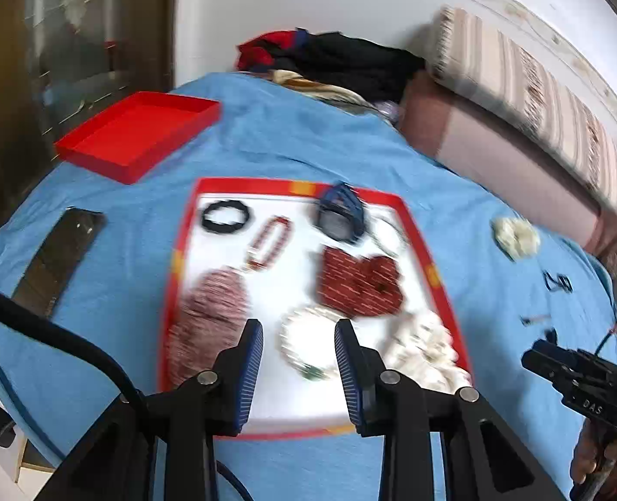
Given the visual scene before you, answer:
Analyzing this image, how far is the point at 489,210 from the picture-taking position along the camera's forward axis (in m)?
0.461

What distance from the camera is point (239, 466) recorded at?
0.464 ft

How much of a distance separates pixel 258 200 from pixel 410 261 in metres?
0.196

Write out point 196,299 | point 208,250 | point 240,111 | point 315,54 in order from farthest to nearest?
1. point 315,54
2. point 240,111
3. point 208,250
4. point 196,299

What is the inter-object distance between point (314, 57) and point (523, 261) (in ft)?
2.229

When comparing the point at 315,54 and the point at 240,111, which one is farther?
the point at 315,54

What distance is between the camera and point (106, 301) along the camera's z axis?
192 millimetres

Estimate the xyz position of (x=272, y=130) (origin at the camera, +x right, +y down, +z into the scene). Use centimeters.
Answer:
(-6.3, -21.6, 43.8)

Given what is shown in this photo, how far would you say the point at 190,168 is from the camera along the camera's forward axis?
0.329 meters

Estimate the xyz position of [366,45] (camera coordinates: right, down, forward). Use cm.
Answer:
(16.6, -57.7, 57.1)

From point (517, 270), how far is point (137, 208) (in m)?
0.585

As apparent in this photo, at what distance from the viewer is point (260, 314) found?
22.1cm

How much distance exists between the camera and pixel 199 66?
32.41 inches

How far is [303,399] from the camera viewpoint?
0.183 metres

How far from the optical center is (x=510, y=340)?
0.265 meters

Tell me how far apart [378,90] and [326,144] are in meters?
0.292

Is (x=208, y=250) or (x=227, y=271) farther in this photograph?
(x=208, y=250)

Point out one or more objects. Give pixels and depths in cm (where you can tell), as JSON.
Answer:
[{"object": "white bead bracelet", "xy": [308, 345]}, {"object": "red-rimmed white tray", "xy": [427, 267], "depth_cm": 28.7}, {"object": "red dotted scrunchie", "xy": [360, 287], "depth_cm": 22.9}, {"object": "blue-strapped watch", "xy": [340, 219], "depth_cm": 27.8}, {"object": "red bead bracelet", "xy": [269, 241]}, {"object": "black ring-shaped hair tie", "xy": [224, 216]}]
